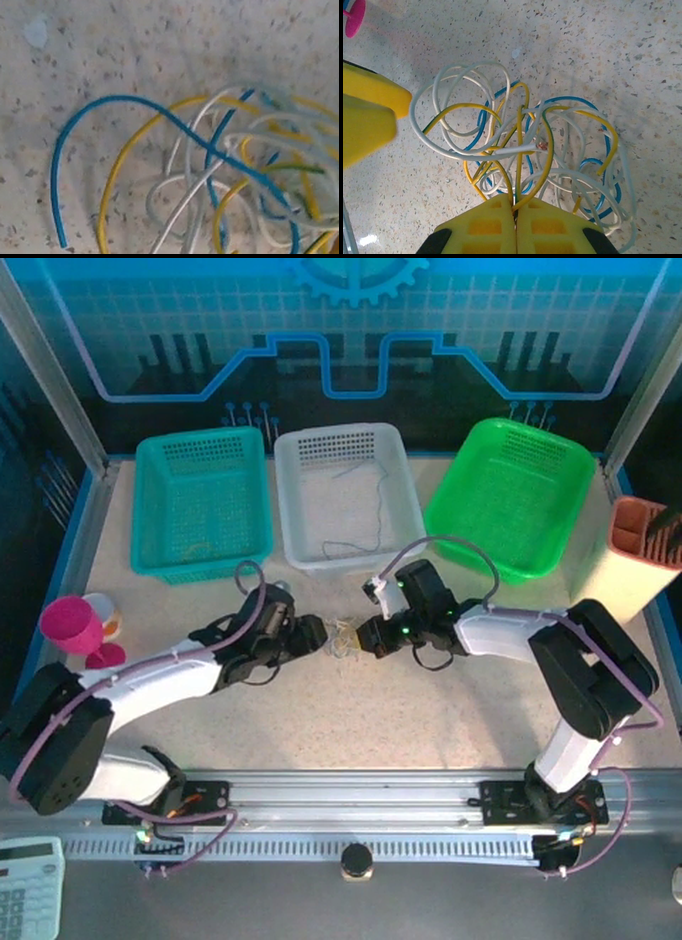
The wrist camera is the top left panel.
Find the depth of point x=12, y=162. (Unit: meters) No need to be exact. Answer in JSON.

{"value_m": 0.13}

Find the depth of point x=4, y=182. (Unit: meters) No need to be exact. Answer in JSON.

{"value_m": 0.13}

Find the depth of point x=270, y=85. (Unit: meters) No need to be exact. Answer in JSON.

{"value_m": 0.19}

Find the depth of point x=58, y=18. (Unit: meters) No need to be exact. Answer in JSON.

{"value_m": 0.14}

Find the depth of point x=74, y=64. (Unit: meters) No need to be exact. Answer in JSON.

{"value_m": 0.15}

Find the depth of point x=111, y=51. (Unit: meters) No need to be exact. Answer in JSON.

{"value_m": 0.15}

